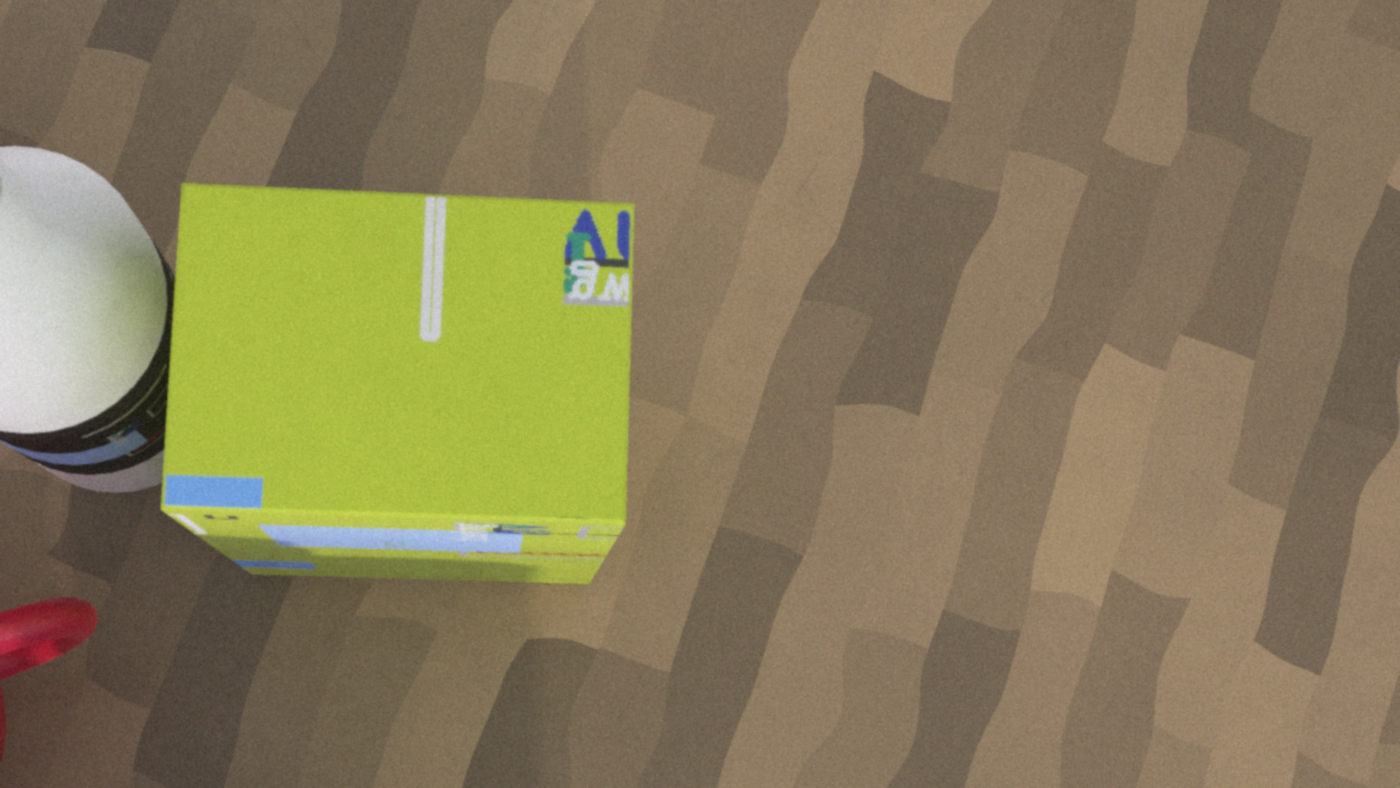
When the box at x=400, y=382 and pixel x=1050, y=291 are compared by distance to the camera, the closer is the box at x=400, y=382.
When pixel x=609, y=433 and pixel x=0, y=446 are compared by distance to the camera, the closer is pixel x=609, y=433.
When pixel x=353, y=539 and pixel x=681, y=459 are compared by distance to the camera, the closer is pixel x=353, y=539.
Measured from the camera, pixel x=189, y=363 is 43.2 cm away.
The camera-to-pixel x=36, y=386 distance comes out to 44.7 cm.
